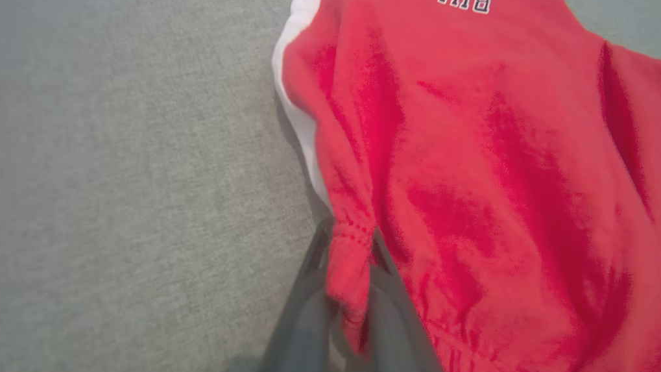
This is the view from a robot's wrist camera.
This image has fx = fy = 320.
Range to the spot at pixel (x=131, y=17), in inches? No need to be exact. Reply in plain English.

From where the picture was taken, the spot at pixel (x=131, y=17) is about 6 in away.

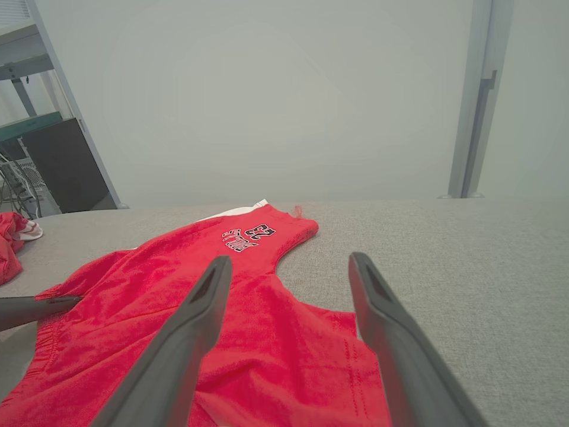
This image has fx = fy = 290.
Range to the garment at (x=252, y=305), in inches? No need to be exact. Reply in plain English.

From where the picture was taken, the garment at (x=252, y=305) is about 9 in away.

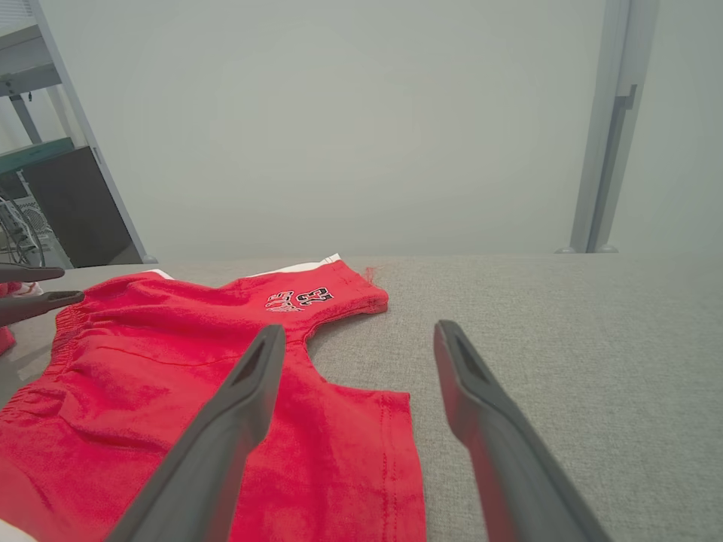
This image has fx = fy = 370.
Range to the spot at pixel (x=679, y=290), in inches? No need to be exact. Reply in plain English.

From where the picture was taken, the spot at pixel (x=679, y=290) is about 12 in away.

